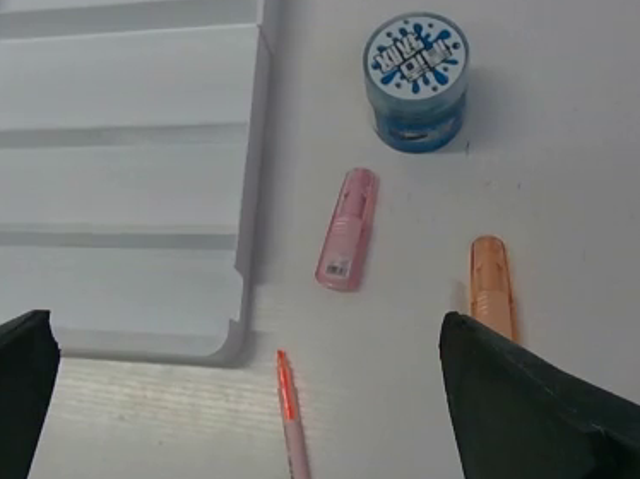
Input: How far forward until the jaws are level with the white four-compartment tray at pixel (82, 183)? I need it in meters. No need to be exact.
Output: 0.28 m
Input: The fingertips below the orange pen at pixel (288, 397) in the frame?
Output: no
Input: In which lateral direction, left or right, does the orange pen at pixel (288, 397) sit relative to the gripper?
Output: right
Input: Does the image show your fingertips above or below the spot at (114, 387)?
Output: above
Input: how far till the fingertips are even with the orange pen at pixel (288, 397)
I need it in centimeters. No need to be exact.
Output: 12 cm
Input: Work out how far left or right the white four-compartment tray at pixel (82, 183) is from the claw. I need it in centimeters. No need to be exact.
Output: left by 14 cm
